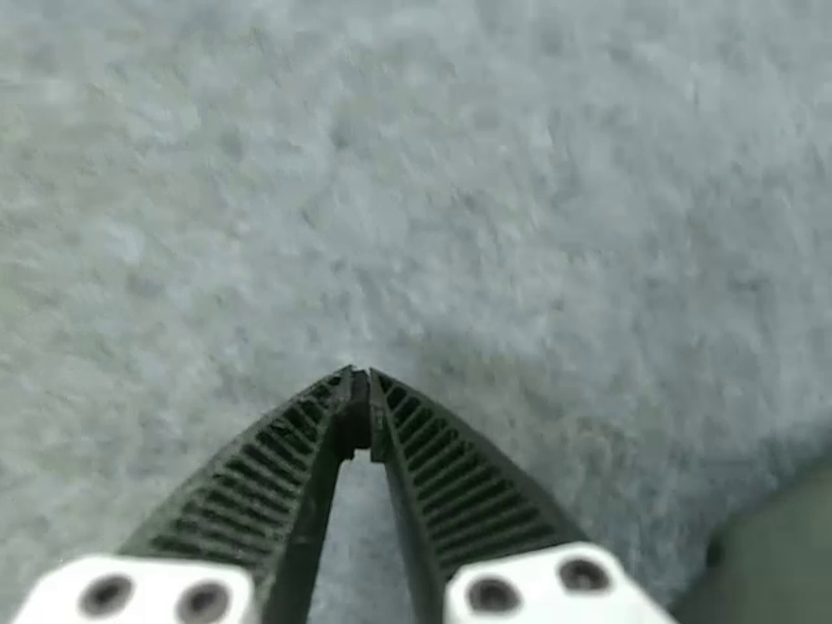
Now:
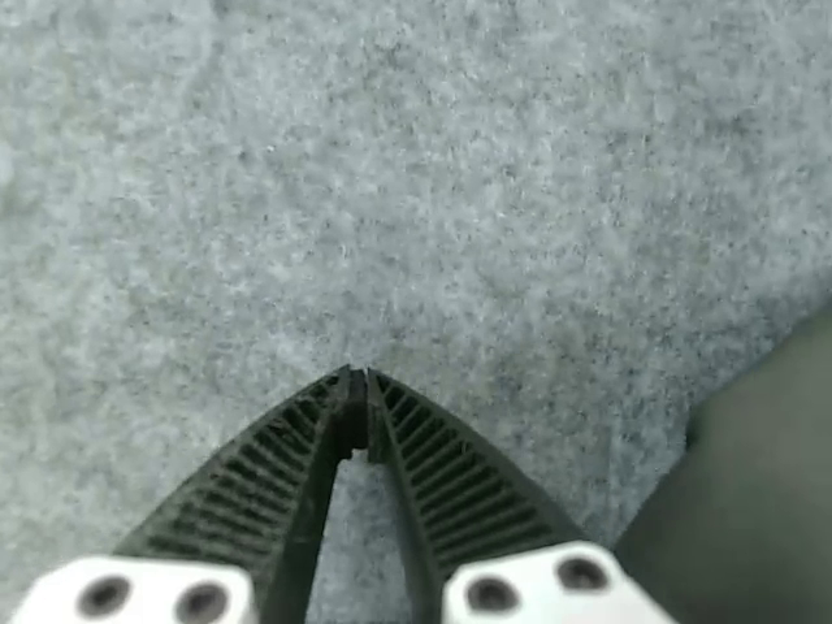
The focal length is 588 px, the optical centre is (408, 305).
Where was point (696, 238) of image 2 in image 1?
[713, 378]
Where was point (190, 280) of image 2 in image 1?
[276, 363]
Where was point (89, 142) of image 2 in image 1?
[208, 237]
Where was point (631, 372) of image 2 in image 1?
[651, 491]
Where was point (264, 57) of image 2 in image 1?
[363, 185]
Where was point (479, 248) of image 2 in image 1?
[526, 365]
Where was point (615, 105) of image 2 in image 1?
[651, 257]
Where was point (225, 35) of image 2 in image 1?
[333, 164]
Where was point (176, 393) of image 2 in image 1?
hidden
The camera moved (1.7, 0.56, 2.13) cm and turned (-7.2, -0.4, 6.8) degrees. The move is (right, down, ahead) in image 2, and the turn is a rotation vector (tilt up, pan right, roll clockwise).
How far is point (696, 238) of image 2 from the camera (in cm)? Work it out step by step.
In image 1: (713, 378)
Lens distortion: small
Without the rotation = (713, 378) rotated by (7.2, 0.4, -6.8) degrees = (719, 267)
Parallax in y = 267 - 238 = 29 px
Pixels from centre = 267 - 305 = -38 px
Depth = (focal length * move down - pixels from centre * move ahead) / parallax = (588 * 0.56 - (-38) * 2.13) / 29 = (329.28 - (-80.94)) / 29 = 410.22 / 29 = 14.1 cm
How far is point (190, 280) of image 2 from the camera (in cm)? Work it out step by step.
In image 1: (276, 363)
Lens distortion: small
Without the rotation = (276, 363) rotated by (7.2, 0.4, -6.8) degrees = (284, 304)
Parallax in x = 284 - 190 = 94 px
Pixels from centre = 284 - 408 = -124 px
Depth = (focal length * move right - pixels from centre * move ahead) / parallax = (588 * 1.7 - (-124) * 2.13) / 94 = (999.6 - (-264.12)) / 94 = 1263.72 / 94 = 13.4 cm
